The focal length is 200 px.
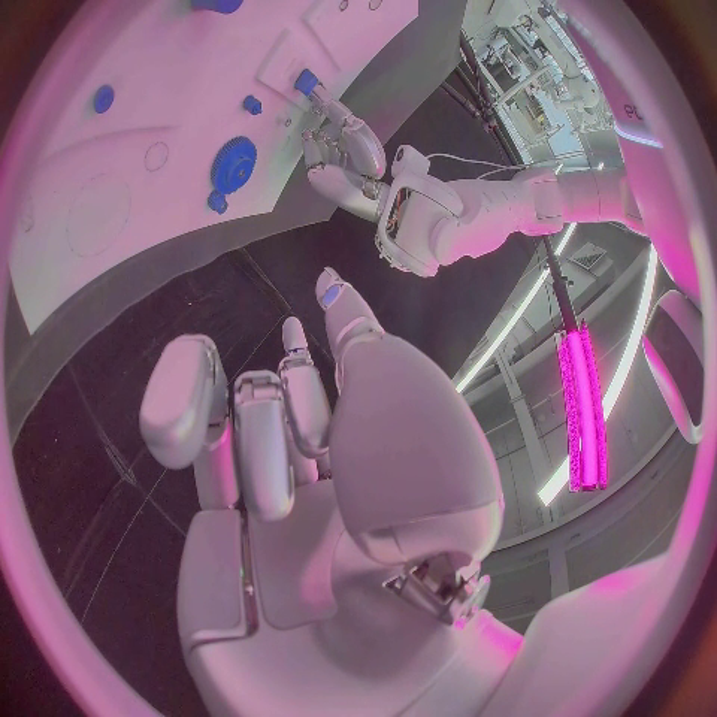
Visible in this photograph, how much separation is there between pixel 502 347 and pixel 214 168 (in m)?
3.189

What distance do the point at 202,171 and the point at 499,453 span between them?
115.82 inches

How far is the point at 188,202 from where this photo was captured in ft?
0.521

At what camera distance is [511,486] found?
1.639 meters

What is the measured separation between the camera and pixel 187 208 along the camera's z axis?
16.3cm

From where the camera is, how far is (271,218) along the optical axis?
1.221ft

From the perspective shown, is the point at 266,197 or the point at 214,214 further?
the point at 266,197

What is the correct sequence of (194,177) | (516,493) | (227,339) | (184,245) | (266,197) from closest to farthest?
(194,177) → (184,245) → (266,197) → (227,339) → (516,493)

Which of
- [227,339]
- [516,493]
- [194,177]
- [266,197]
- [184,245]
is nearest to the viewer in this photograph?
[194,177]

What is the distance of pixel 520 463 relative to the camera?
169.4cm

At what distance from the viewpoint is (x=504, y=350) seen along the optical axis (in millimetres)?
2348

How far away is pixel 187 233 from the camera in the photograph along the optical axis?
0.626 ft

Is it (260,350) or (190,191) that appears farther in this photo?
(260,350)

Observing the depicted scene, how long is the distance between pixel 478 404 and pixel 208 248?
9.801 feet

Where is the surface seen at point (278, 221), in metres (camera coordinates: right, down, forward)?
(-0.169, -0.255, 0.414)

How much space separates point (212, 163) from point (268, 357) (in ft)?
2.405

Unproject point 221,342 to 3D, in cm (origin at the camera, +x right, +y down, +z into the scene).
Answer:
(-50.2, -4.6, 69.2)

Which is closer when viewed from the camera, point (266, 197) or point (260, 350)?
point (266, 197)

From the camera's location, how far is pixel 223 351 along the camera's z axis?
689 mm

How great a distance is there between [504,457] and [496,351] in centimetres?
112.0

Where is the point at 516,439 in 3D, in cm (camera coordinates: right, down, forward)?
(202.3, 80.7, 190.2)

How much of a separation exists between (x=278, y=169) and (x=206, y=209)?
5.21 inches

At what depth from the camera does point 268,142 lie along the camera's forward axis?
7.68 inches
